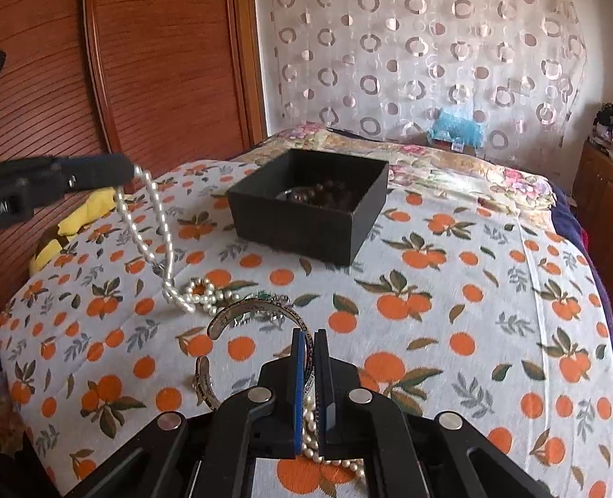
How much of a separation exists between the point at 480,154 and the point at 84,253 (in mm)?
2085

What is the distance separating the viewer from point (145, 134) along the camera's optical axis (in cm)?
85.4

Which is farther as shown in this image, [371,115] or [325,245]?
[371,115]

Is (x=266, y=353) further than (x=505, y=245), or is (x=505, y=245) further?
(x=505, y=245)

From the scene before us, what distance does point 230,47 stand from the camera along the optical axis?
3.464ft

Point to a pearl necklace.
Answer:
[155,232]

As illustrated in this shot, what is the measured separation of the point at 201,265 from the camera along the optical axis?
0.271 metres

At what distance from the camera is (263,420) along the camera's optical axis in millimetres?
69

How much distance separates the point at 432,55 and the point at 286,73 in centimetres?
111.4

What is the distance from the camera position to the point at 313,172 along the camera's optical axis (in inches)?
13.75

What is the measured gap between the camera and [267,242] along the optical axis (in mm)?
285

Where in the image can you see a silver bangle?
[259,312]

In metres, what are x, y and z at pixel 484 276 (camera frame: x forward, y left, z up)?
(0.233, -0.168, -0.024)

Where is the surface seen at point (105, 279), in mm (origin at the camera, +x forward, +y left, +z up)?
(264, 225, -30)

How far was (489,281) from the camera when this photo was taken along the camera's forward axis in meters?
0.228

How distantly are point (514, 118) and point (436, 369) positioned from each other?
2025mm

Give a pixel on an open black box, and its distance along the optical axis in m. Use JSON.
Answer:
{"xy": [310, 228], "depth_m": 0.246}

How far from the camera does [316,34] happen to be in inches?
66.05

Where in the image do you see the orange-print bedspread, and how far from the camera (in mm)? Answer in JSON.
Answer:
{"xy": [474, 326], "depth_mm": 193}

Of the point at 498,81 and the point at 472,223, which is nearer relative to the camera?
the point at 472,223

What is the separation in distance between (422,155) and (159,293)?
126.8cm
